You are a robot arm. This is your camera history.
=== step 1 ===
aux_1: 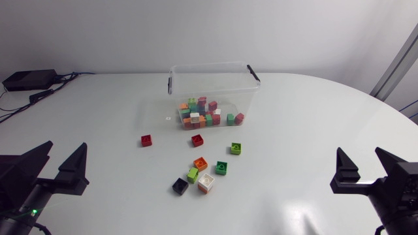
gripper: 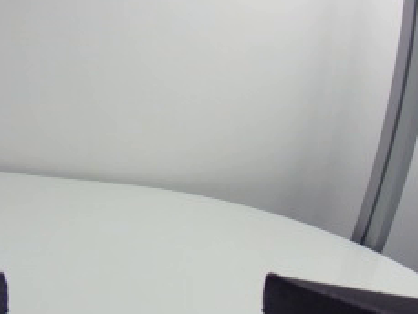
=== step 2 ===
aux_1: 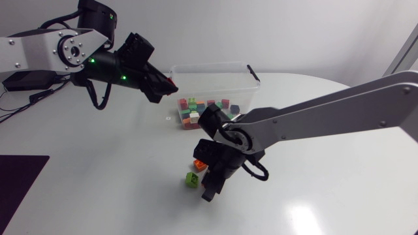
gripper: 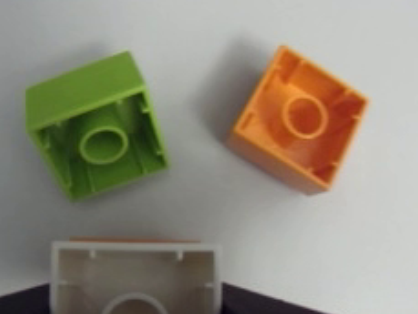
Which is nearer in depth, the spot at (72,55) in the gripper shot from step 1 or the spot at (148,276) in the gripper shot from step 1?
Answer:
The spot at (148,276) in the gripper shot from step 1.
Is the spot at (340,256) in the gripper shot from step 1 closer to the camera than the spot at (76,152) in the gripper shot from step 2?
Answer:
No.
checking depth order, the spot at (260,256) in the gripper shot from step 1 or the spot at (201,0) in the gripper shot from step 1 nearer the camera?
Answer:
The spot at (260,256) in the gripper shot from step 1.
